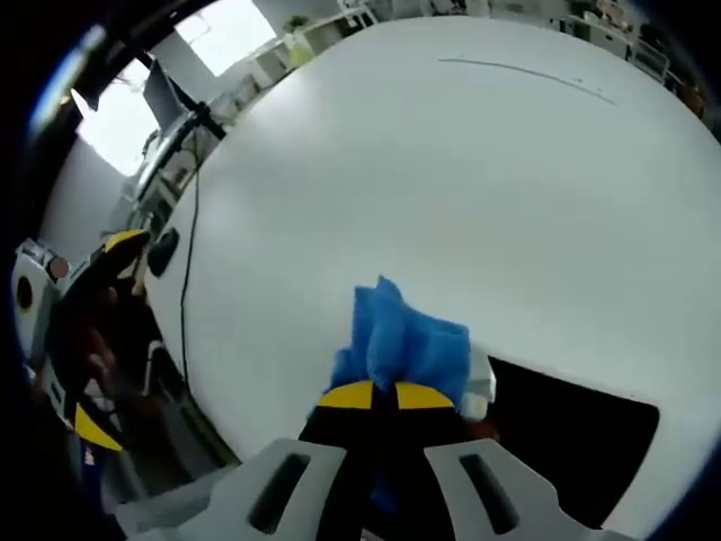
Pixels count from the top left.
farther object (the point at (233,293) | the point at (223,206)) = the point at (223,206)
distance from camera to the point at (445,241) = 15.2 cm
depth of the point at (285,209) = 21.9 cm
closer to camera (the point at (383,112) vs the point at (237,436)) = the point at (237,436)
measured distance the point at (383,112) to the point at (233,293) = 25.9 cm
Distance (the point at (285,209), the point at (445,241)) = 15.7 cm
